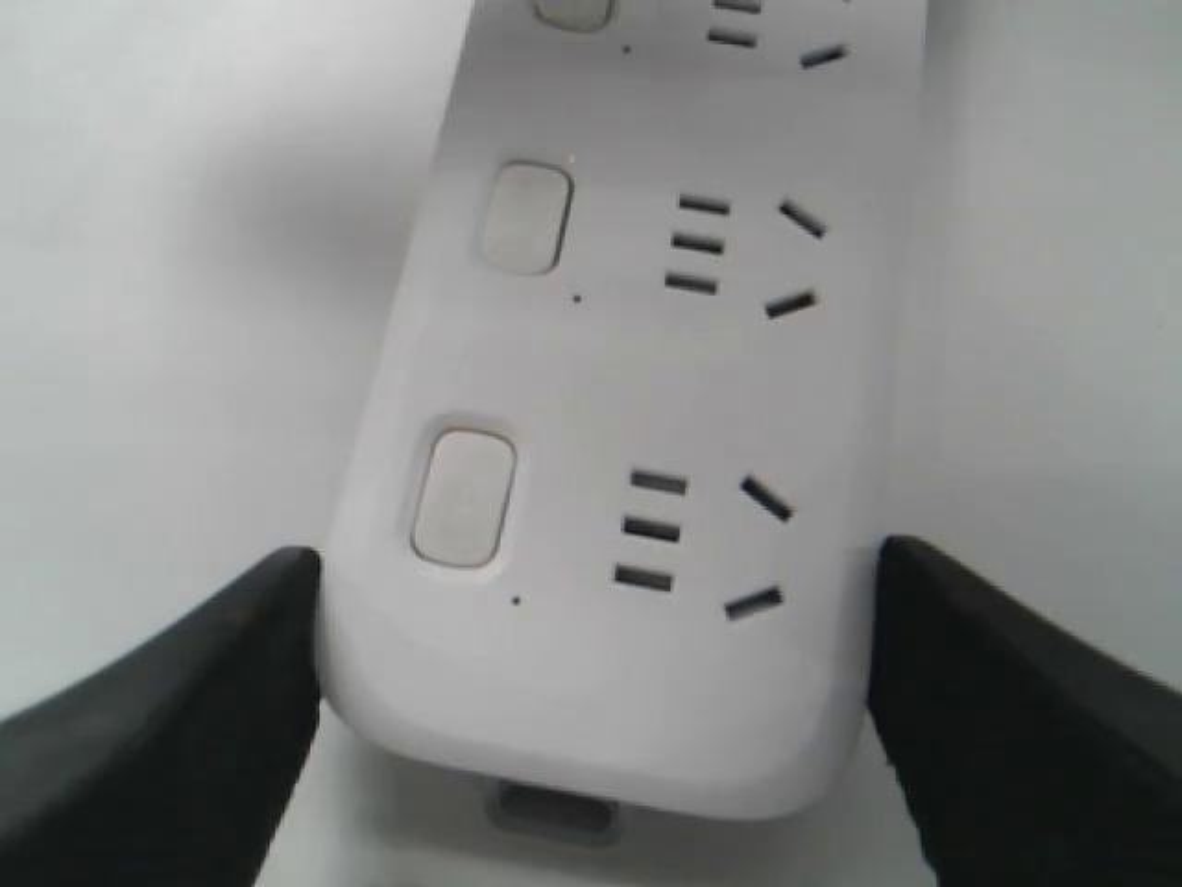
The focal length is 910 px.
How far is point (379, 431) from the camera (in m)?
0.12
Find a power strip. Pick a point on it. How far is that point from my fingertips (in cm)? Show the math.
Where the fingertips would meet: pixel (600, 644), depth: about 12.0 cm
Power strip: pixel (597, 583), depth: about 11.1 cm
Forward = object depth - fingertip depth = 11.1 - 12.0 = -0.9 cm
Right of the fingertips: about 0.0 cm
Down from the fingertips: about -1.0 cm
Distance = sqrt(forward^2 + right^2 + down^2) = sqrt((-0.9)^2 + 0.0^2 + (-1.0)^2) = 1.3 cm
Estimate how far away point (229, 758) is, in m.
0.09
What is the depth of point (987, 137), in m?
0.17
